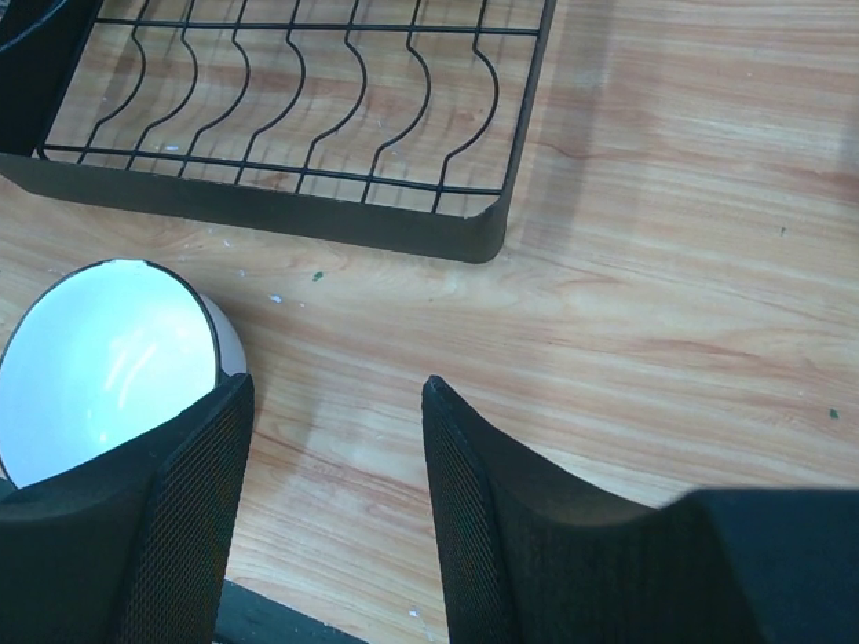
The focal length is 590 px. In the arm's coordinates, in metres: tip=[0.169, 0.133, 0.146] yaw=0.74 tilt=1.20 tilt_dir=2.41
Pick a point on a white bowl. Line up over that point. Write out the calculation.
White bowl: pixel (123, 348)
Going straight down, the gripper lands at: (421, 443)
Gap right in the image ≈ -0.145 m
Gap up in the image ≈ 0.047 m
Image right, in the arm's axes = (cos(yaw), sin(yaw)) = (cos(0.74), sin(0.74)) = (0.738, 0.674)
Image up, in the arm's axes = (-sin(yaw), cos(yaw)) = (-0.674, 0.738)
Move = gap right × image right + gap up × image up = -0.145 × (0.738, 0.674) + 0.047 × (-0.674, 0.738) = (-0.139, -0.063) m
New position = tip + move = (0.169, 0.133) + (-0.139, -0.063) = (0.030, 0.070) m
Length of the move = √((-0.139)² + (-0.063)²) = 0.153 m
Already lined up (within 0.02 m)? 0.153 ≥ 0.02, so no
